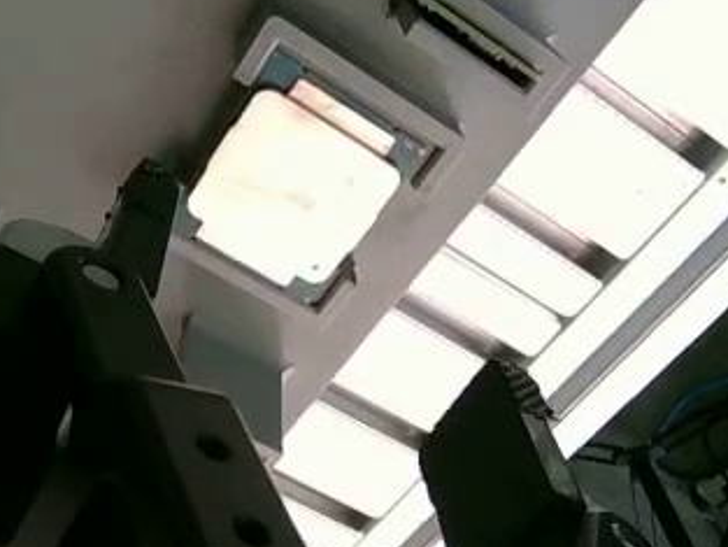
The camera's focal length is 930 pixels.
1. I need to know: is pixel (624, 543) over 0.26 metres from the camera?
No
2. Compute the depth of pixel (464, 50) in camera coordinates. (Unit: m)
About 0.212 metres
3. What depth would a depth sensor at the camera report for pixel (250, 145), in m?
About 0.226 metres
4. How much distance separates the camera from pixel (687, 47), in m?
About 0.248 metres
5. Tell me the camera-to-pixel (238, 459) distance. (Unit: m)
About 0.085 metres
